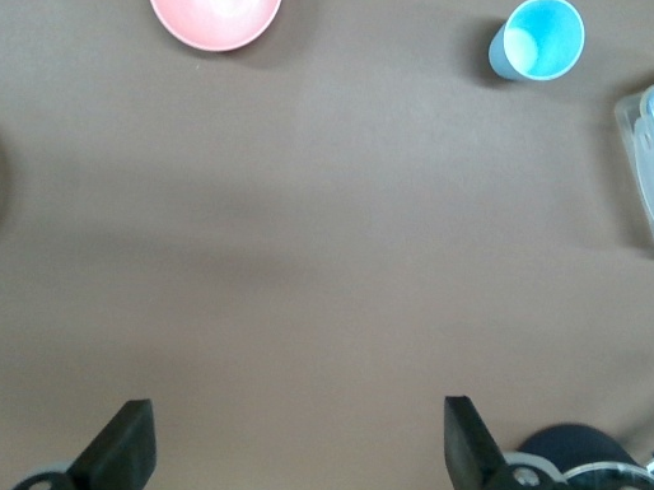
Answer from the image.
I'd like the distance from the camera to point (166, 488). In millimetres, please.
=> Maybe 641 mm.
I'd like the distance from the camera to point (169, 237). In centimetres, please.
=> Maybe 58 cm.
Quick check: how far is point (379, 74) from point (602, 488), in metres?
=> Straight line: 0.50 m.
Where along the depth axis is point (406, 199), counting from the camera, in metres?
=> The camera is 0.56 m from point (406, 199).
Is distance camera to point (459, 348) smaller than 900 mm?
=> yes
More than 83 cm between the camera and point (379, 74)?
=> no
